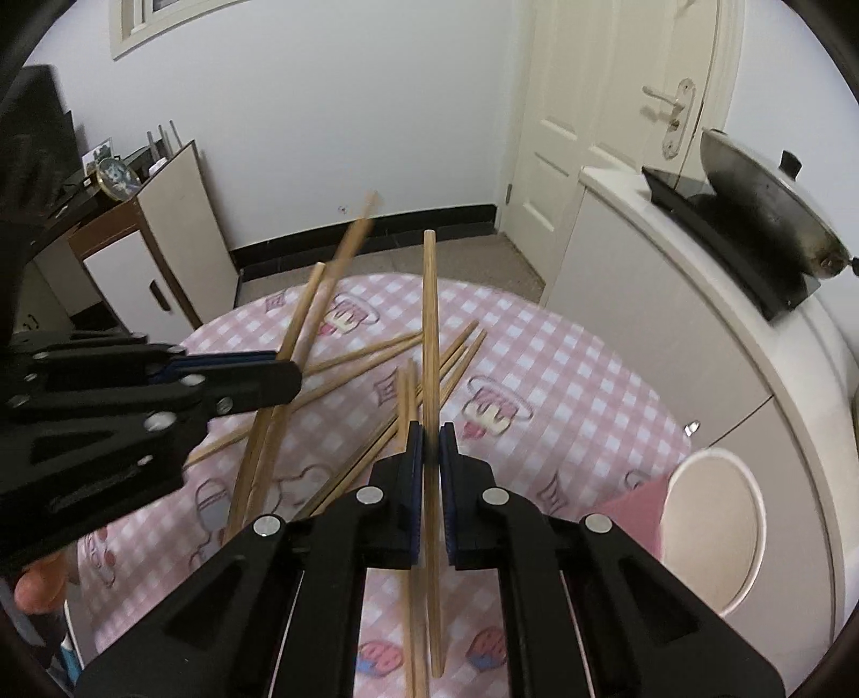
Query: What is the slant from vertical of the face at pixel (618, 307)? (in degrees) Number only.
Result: 1
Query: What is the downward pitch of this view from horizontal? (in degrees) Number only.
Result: 52
